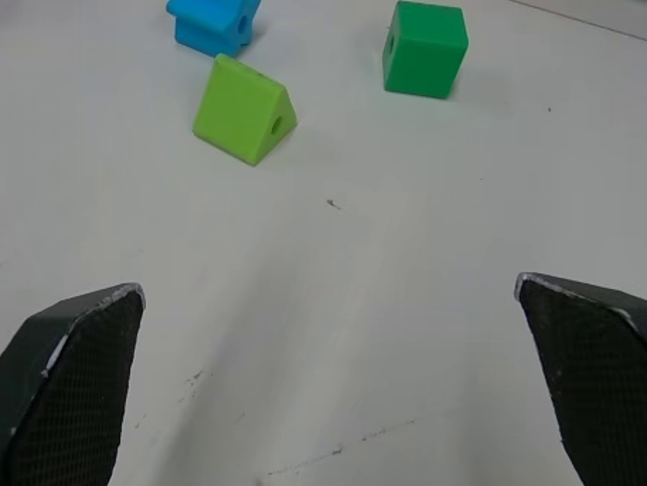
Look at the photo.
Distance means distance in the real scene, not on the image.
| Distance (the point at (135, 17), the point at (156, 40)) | 22 mm |
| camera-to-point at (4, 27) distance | 252 mm |
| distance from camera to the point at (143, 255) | 184 mm |
